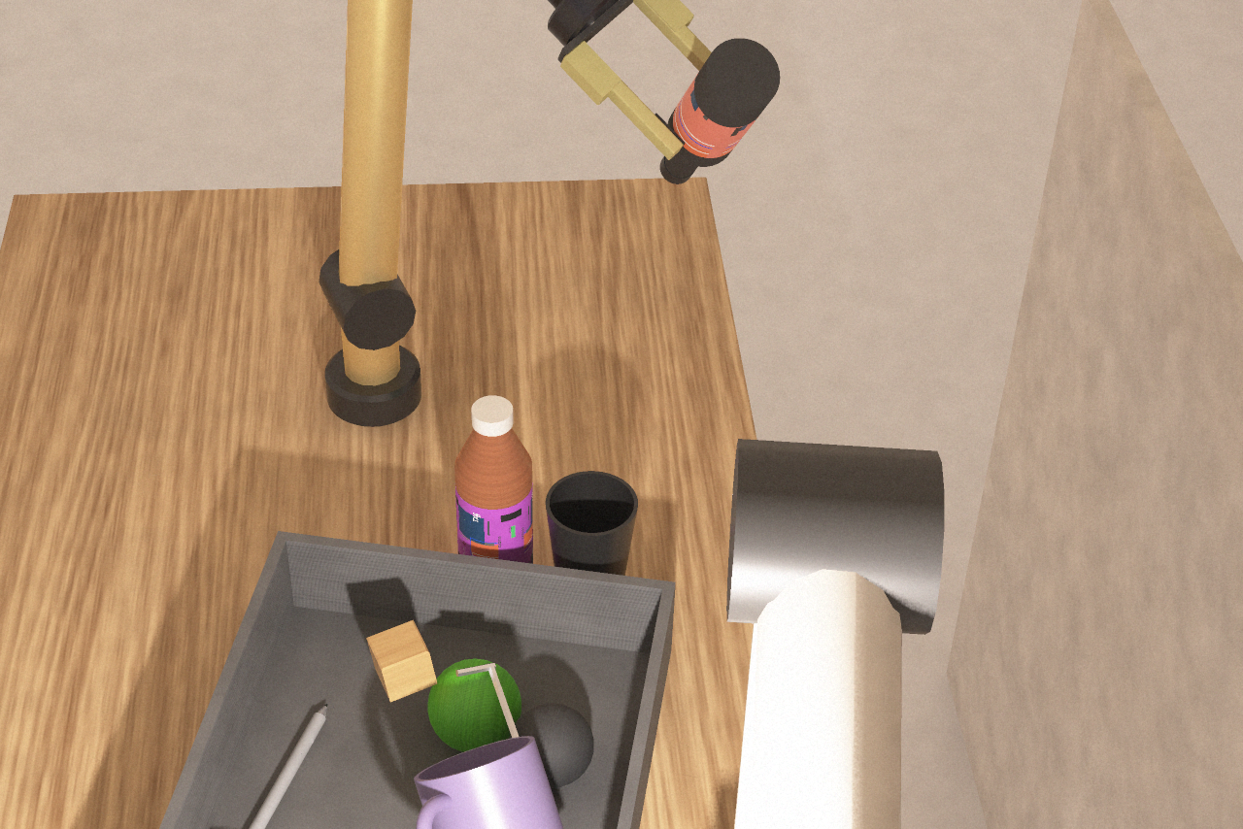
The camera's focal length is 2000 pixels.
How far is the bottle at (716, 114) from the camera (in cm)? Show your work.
True size ≈ 5.7 cm
Endpoints: (686, 91), (743, 134)
Size in the image = √((743 − 686)² + (134 − 91)²) = 71 px
Depth = focal length × true size ÷ size in the image = 2000 × 5.7 ÷ 71 = 160.6 cm
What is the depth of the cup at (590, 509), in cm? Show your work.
True size ≈ 7.8 cm
Endpoints: (583, 569), (596, 471)
Size in the image = √((596 − 583)² + (569 − 471)²) = 99 px
Depth = focal length × true size ÷ size in the image = 2000 × 7.8 ÷ 99 = 157.6 cm
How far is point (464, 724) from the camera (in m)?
1.395
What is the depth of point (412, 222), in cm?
191.6
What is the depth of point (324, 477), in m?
1.651
